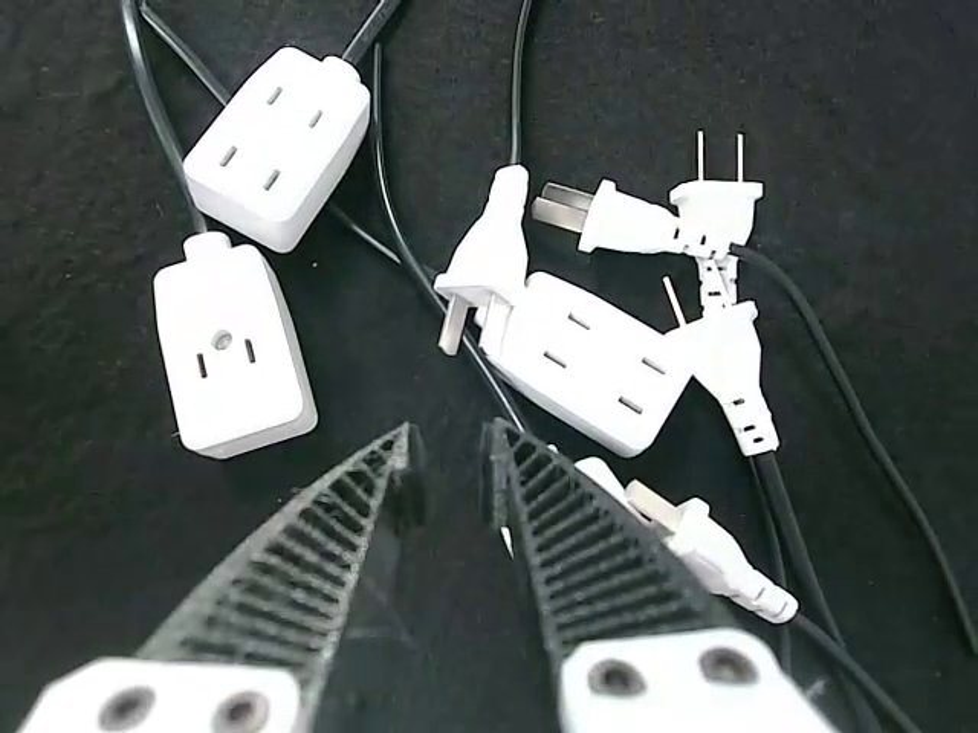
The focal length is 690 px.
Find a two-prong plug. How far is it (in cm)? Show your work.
Pixel: (483, 275)
Edges: (450, 355), (526, 171)
Size in the image = sqrt((526 - 450)^2 + (355 - 171)^2) = 199 px
Physical size: about 5.4 cm
Distance = focal length * physical size / size in the image = 690 * 5.4 / 199 = 18.7 cm
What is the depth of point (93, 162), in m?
0.20
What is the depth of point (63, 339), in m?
0.19
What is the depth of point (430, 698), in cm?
17.6
